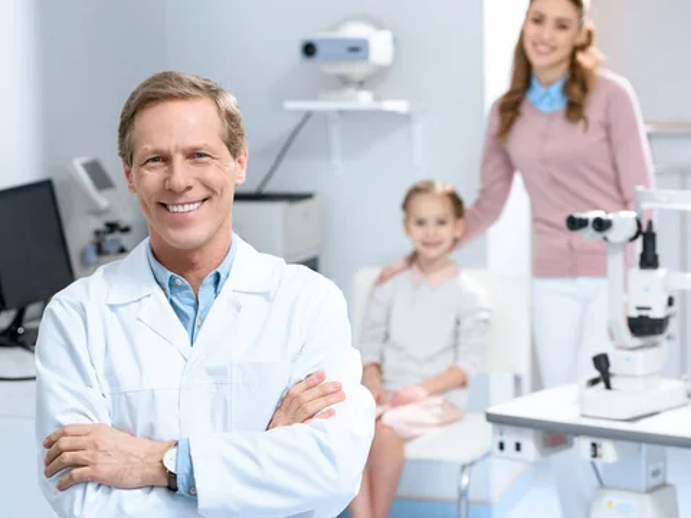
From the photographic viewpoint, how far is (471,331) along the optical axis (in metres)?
3.50

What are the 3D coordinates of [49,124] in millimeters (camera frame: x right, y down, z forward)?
(-822, -374, 3692)

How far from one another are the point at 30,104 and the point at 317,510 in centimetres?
228

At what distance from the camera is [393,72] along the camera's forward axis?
4028 mm

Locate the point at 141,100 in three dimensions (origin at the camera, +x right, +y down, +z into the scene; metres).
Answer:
(-0.24, -0.19, 1.59)

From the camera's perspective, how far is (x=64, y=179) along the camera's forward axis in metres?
3.71

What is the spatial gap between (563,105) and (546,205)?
250mm

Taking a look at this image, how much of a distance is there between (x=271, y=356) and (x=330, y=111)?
2.51 meters

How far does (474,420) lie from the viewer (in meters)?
3.50

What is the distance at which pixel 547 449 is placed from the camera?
283 cm

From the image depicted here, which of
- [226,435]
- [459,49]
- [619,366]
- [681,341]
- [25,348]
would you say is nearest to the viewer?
[226,435]

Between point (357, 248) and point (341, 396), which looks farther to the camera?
point (357, 248)

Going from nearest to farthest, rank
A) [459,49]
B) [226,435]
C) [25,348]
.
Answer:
[226,435] → [25,348] → [459,49]

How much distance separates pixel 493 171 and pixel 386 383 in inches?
24.9

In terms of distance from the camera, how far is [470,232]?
3.59 meters

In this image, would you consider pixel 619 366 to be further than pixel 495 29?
No

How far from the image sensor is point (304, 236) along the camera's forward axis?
3995 millimetres

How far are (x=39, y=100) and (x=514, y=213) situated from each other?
1.54 metres

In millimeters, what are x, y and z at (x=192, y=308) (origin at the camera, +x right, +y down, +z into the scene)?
(-194, 63, 1684)

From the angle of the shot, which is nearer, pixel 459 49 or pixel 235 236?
pixel 235 236

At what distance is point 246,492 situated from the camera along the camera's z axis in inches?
61.1

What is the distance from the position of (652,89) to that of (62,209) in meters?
2.30

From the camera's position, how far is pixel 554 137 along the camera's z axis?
3.30 m
